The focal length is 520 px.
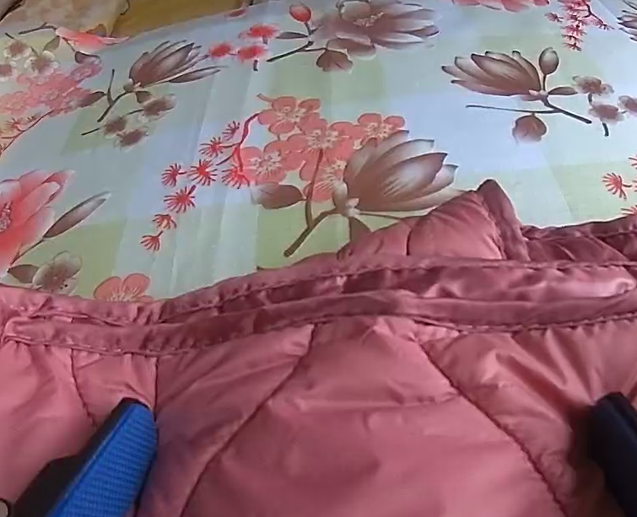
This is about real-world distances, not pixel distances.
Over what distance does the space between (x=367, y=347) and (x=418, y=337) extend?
0.039 ft

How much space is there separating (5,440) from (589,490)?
0.435 feet

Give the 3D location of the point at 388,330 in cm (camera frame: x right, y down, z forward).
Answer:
(1.5, 1.6, 11.3)

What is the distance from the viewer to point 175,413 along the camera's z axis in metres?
0.110

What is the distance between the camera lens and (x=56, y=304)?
0.137 meters

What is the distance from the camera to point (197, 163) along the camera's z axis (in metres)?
0.222

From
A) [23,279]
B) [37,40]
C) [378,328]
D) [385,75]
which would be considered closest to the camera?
[378,328]

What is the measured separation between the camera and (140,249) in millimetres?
194

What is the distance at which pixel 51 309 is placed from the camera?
13.6 cm

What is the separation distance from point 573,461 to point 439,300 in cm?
4.8

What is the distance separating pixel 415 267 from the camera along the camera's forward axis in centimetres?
13.0

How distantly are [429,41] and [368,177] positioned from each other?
0.379 feet

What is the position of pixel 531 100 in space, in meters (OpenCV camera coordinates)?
(0.098, -0.074, 0.221)

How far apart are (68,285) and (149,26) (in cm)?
66.4

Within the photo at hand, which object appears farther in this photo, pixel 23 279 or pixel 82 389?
pixel 23 279

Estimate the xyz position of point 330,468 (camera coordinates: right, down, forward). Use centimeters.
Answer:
(0.2, 3.8, 9.0)

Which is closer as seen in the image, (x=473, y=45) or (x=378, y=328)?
(x=378, y=328)

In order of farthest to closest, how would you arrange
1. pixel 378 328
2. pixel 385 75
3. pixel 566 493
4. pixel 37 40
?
1. pixel 37 40
2. pixel 385 75
3. pixel 378 328
4. pixel 566 493

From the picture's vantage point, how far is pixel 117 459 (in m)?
0.093

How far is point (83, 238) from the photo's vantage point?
0.669 feet

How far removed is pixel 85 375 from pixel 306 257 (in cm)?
8.5

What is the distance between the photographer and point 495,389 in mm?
102

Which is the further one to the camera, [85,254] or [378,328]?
[85,254]
